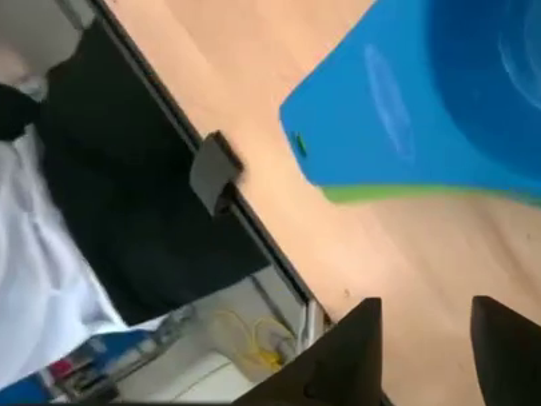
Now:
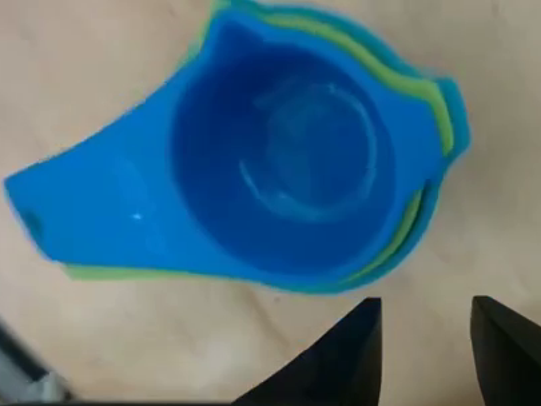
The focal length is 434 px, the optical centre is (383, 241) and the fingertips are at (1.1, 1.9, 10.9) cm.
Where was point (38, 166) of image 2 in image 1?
[303, 82]
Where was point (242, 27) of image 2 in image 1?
out of view
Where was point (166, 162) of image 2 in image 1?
[420, 47]
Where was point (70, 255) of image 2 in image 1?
[328, 179]
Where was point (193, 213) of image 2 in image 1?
[448, 107]
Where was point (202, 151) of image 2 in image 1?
[461, 25]
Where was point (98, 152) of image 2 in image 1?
[354, 51]
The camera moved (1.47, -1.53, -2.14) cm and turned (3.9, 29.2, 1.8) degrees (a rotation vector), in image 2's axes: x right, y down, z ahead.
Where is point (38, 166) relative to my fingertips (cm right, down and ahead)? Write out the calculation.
In image 1: (303, 82)
Lens distortion: small
Without the rotation = (303, 82) rotated by (-3.9, -29.2, -1.8) degrees = (23, 84)
Parallax in y = 84 − 166 = -82 px
Pixels from centre = 84 − 241 = -157 px
Depth = (focal length × move down − pixels from centre × move ahead) ÷ parallax = (434 × (-1.53) − (-157) × (-2.14)) ÷ (-82) = (-664.02 − 335.98) ÷ (-82) = -1000 ÷ (-82) = 12.2 cm
Right of the camera ≈ -9.9 cm
Down from the camera ≈ -2.1 cm
Offset = (right, down, depth) − fingertips = (-9.9, -2.1, 12.2) − (1.1, 1.9, 10.9) = (-11.0, -4.0, 1.3) cm
If I closed now, would that point be between the fingertips? no
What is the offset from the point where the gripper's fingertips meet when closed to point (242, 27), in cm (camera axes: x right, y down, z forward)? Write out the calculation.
In image 1: out of view, so can't triangulate
Depth ≈ 9.4 cm
Right of the camera = (x − centre x) × depth ÷ focal length = (242 − 383) × 9.4 ÷ 434 = -3.1 cm
Down from the camera = (y − centre y) × depth ÷ focal length = (27 − 241) × 9.4 ÷ 434 = -4.6 cm
Offset = (right, down, depth) − fingertips = (-3.1, -4.6, 9.4) − (1.1, 1.9, 10.9) = (-4.2, -6.5, -1.5) cm
If I closed now, would that point be between the fingertips? no
